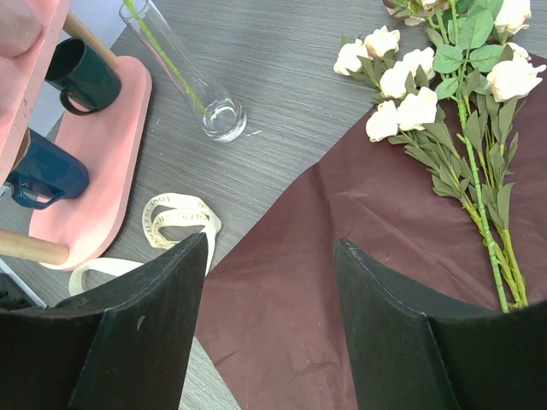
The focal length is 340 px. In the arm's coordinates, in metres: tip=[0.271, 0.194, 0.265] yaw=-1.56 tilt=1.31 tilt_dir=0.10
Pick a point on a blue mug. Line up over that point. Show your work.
Blue mug: at (48, 172)
Spot straight below the gripper: (345, 309)
Offset right in the picture ≈ -0.374 m
Offset up in the picture ≈ 0.180 m
Picture right, in the arm's axes = (cos(yaw), sin(yaw)) = (cos(-1.56), sin(-1.56)) = (0.011, -1.000)
Picture up, in the arm's axes = (-sin(yaw), cos(yaw)) = (1.000, 0.011)
Move = offset right · picture right + offset up · picture up = -0.374 · (0.011, -1.000) + 0.180 · (1.000, 0.011) = (0.176, 0.376) m
Goal = tip + move = (0.271, 0.194) + (0.176, 0.376) = (0.447, 0.570) m
Length of the move = √(0.176² + 0.376²) = 0.415 m
Lined up before moving (within 0.02 m)? 0.415 ≥ 0.02, so no
